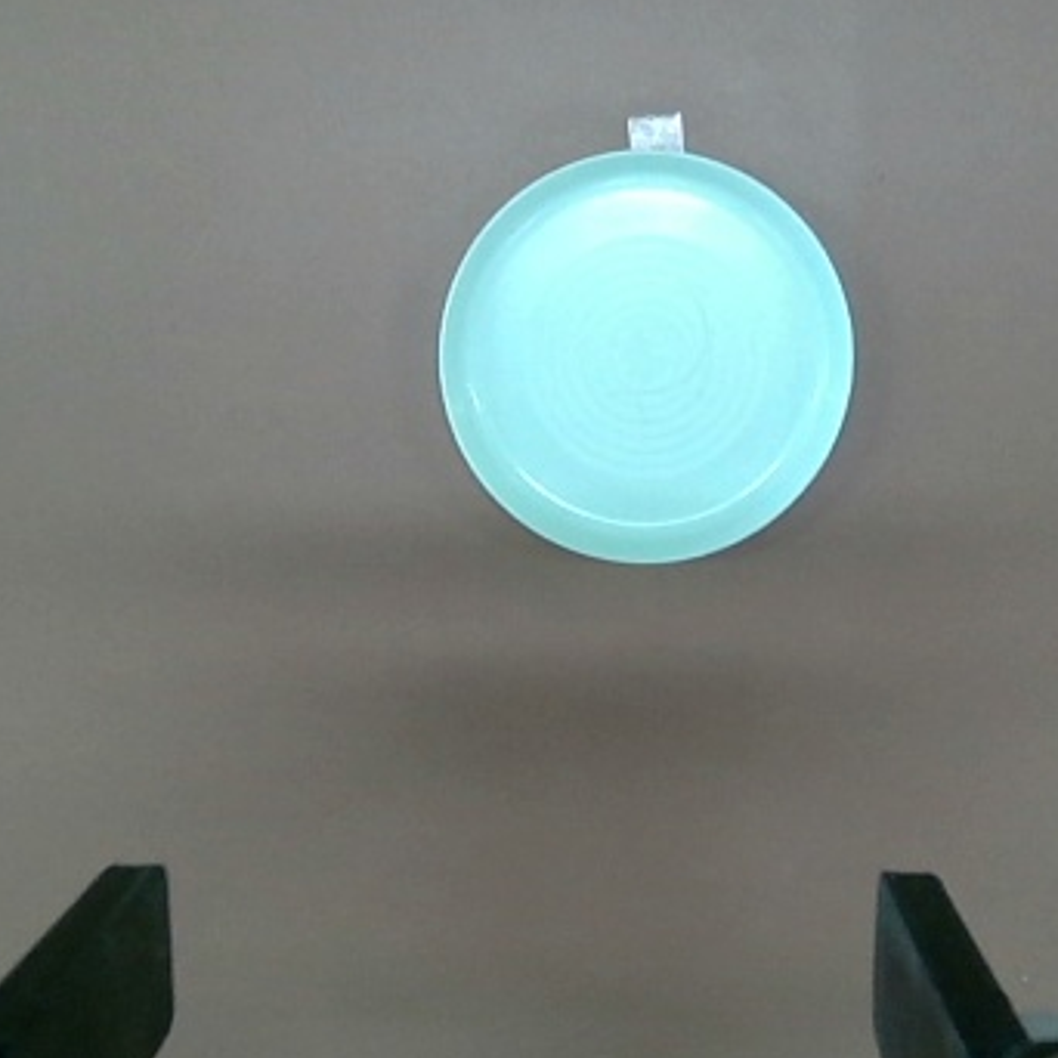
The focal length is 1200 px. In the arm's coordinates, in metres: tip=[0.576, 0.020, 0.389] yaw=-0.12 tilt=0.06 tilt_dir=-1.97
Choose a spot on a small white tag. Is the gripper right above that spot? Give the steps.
Small white tag: pixel (660, 131)
Where the gripper would land: (597, 453)
Gap right in the picture ≈ 0.031 m
Gap up in the picture ≈ 0.145 m
Picture right, in the arm's axes = (cos(yaw), sin(yaw)) = (cos(-0.12), sin(-0.12)) = (0.993, -0.120)
Picture up, in the arm's axes = (-sin(yaw), cos(yaw)) = (0.120, 0.993)
Move = gap right × picture right + gap up × picture up = 0.031 × (0.993, -0.120) + 0.145 × (0.120, 0.993) = (0.048, 0.140) m
Target = tip + move = (0.576, 0.020) + (0.048, 0.140) = (0.624, 0.160) m
Length of the move = √(0.048² + 0.140²) = 0.148 m
Lined up (within 0.02 m)? 0.148 ≥ 0.02, so no
